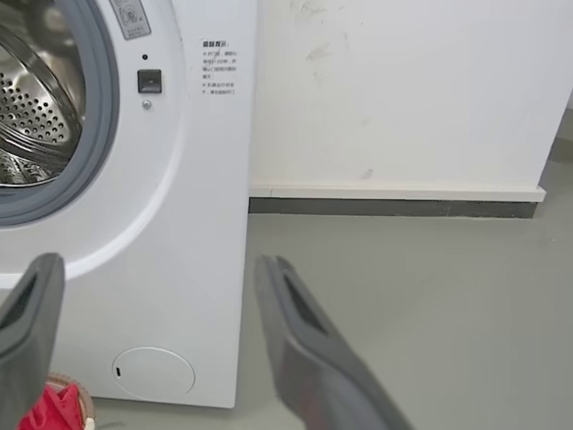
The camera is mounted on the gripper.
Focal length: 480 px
What's the z-distance of the machine located at (174, 216) from the camera? A rough figure will do. Don't use digits.
Answer:
twenty inches
What's the z-distance of point (196, 198) from the camera? A rough figure will do. Don't use digits.
Answer:
nineteen inches
What's the z-distance of point (327, 103) from the camera? A rough figure will do. Don't use digits.
Answer:
forty-two inches
What's the z-distance of point (15, 65) from the camera? A rough figure will do. Don't use digits.
Answer:
thirty inches
